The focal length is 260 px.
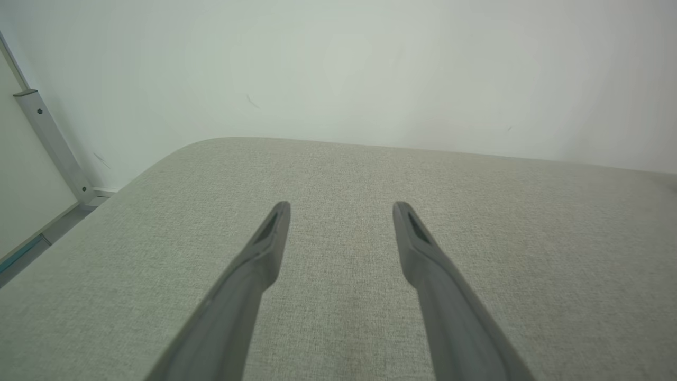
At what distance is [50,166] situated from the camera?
0.559m

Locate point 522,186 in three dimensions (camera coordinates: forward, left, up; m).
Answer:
(0.310, -0.225, -0.003)

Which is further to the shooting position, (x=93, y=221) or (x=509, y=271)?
(x=93, y=221)

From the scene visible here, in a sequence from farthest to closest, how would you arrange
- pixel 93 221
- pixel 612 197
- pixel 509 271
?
pixel 612 197 > pixel 93 221 > pixel 509 271

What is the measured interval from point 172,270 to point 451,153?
38.4 centimetres

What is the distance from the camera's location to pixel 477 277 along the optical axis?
195mm

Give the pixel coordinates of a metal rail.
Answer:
[50, 143]

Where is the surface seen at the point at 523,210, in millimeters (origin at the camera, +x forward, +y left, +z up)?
(264, -193, -29)

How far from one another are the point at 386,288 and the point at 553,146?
0.590 meters

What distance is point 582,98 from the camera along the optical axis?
1.624 ft

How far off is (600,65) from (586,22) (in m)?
0.091

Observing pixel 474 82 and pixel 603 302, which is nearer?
pixel 603 302

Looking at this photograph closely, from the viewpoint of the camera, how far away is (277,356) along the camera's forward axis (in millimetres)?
151

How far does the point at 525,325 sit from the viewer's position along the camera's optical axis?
16.7 cm

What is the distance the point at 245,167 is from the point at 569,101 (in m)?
0.624

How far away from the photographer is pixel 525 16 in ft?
1.412

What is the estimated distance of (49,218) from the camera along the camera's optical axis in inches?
22.41

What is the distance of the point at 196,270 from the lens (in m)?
0.197
